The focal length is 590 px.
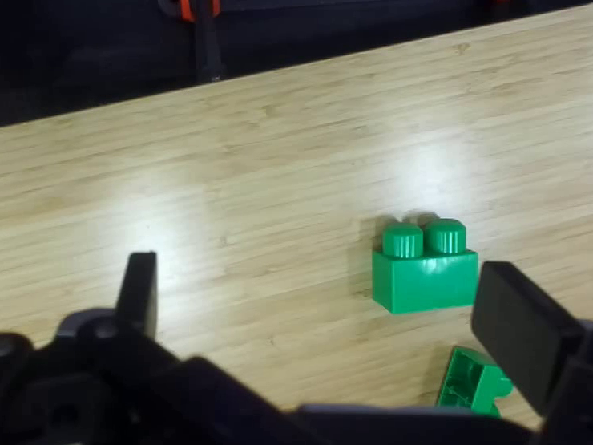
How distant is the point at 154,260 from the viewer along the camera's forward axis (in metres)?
0.146

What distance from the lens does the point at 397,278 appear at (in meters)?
0.419

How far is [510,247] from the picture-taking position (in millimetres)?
474

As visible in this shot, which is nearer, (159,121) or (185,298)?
(159,121)

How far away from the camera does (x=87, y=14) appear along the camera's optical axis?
1011mm

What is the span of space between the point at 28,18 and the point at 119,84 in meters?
0.194

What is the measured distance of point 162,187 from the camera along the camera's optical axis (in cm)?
38.9

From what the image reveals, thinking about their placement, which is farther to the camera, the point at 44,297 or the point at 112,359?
the point at 44,297

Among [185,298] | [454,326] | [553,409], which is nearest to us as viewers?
[553,409]

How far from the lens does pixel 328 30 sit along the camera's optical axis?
114.3 cm

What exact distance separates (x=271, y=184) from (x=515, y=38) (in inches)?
7.98

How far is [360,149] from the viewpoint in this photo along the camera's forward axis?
42.3 centimetres

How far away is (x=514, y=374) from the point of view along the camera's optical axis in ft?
0.496

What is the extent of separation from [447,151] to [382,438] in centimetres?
37.3

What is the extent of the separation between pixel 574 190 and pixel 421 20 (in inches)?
31.73

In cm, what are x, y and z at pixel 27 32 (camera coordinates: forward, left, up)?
(98.7, 47.7, 33.9)

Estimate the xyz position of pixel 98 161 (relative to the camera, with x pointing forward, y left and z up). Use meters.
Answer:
(0.373, 0.130, 0.040)
